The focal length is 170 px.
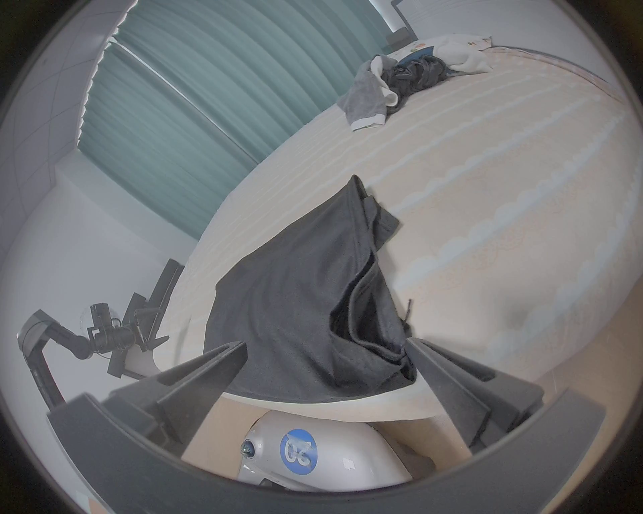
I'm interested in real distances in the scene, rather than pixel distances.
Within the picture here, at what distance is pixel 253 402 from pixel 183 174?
2282mm

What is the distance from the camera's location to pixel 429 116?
0.223m

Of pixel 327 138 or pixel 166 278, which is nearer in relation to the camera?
pixel 327 138

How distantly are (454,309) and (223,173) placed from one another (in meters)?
2.115

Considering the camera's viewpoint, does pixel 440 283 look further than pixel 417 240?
No

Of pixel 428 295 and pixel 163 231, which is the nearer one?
pixel 428 295

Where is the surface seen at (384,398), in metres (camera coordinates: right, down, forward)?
(0.044, 0.097, 0.095)

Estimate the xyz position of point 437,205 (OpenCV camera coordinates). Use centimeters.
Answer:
(11.0, -4.9, 14.2)

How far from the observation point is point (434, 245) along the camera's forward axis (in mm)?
126

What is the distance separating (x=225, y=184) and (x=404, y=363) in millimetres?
2165

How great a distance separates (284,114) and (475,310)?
5.807 feet

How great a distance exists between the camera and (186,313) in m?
0.463

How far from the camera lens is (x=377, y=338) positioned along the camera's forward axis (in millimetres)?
112

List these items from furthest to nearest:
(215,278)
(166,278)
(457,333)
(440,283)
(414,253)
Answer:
(166,278) → (215,278) → (414,253) → (440,283) → (457,333)

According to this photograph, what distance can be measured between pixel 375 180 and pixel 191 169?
7.038 feet

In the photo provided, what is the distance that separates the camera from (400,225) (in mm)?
158

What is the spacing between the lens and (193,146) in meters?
1.322

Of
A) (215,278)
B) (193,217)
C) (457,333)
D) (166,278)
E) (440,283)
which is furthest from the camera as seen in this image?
(193,217)

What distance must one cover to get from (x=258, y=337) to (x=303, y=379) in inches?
3.23

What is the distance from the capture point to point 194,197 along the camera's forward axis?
1780 mm

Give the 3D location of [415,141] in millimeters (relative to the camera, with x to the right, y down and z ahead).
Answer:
(141, -172, 209)

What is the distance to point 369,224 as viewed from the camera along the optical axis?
16.3 centimetres

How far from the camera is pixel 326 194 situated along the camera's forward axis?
11.01 inches
